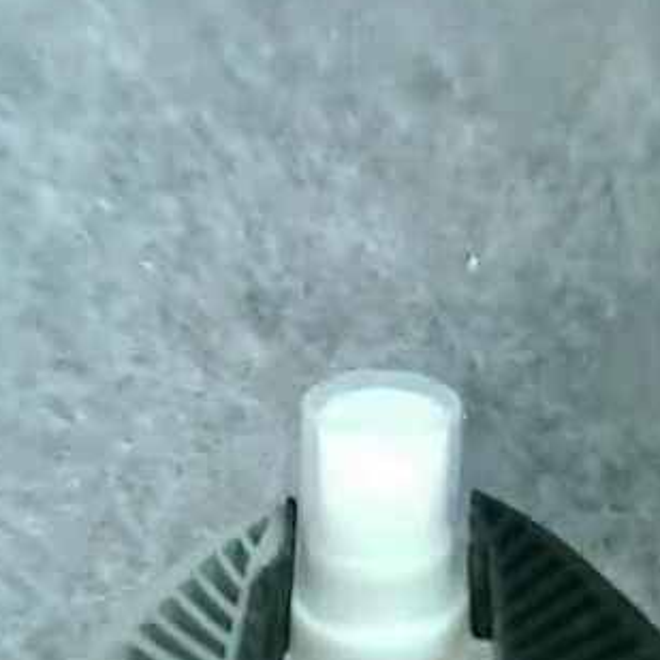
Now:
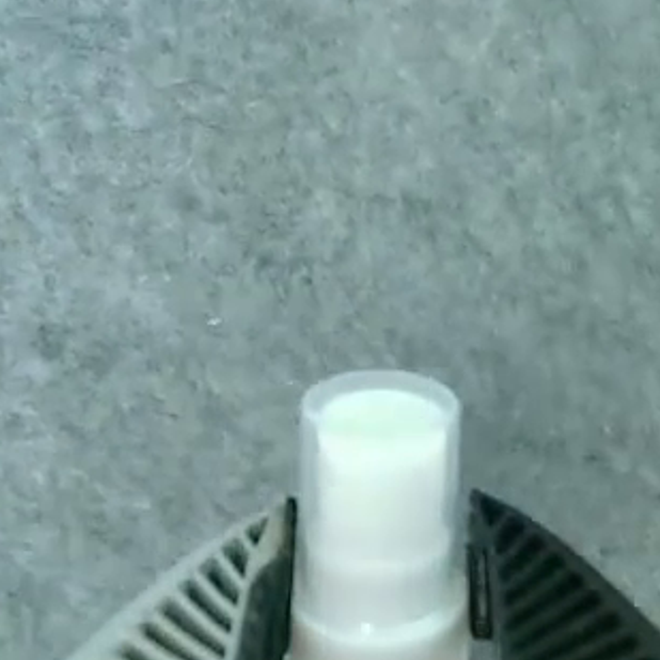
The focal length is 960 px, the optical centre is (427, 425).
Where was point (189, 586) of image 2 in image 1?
on the gripper
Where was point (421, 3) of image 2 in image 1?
out of view
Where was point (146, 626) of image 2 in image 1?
on the gripper
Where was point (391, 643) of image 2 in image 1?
moved
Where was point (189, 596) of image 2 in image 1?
on the gripper
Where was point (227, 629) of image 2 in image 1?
on the gripper
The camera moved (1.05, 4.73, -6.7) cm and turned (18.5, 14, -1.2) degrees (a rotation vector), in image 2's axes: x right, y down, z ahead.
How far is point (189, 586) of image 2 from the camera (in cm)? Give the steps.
Match in image 1: it moves with the camera, so can't triangulate
Depth ≈ 11.1 cm
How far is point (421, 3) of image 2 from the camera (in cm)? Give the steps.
Match in image 1: out of view, so can't triangulate
Depth ≈ 25.2 cm
